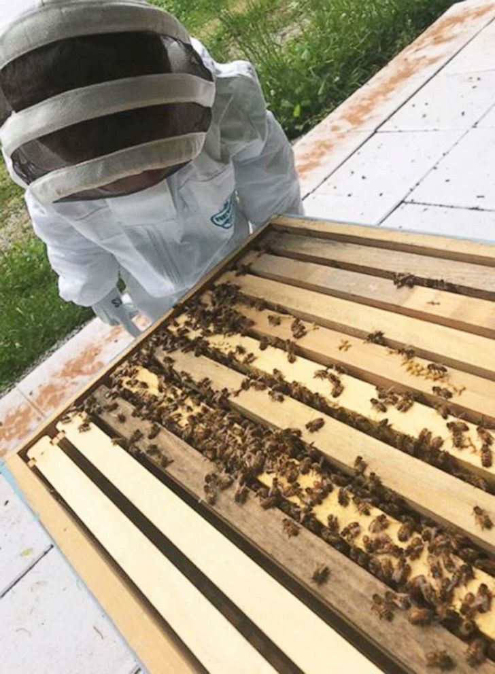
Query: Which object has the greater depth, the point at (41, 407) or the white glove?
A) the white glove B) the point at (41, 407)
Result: B
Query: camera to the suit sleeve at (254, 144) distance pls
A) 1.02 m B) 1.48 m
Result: B
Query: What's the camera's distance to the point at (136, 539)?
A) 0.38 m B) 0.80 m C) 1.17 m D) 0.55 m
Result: C
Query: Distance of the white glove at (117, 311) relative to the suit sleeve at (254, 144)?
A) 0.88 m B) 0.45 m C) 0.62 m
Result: B
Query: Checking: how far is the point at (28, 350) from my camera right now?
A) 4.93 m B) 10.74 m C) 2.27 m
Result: C
